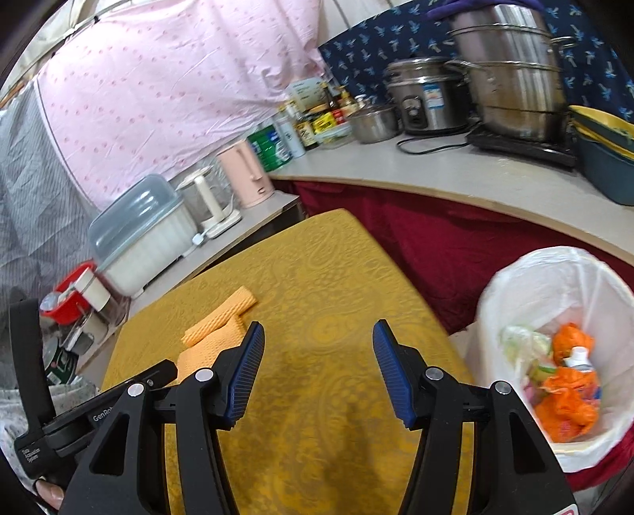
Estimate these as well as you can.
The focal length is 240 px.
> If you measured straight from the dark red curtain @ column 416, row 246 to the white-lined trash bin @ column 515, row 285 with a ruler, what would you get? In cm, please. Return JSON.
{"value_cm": 45.2}
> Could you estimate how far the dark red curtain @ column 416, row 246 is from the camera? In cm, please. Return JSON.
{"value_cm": 65.2}
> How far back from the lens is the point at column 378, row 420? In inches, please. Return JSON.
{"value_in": 7.2}
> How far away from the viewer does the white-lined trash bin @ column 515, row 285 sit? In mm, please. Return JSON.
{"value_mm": 210}
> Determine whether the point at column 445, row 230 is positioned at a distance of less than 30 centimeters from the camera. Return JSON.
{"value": false}
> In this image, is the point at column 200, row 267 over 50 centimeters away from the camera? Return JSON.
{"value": true}
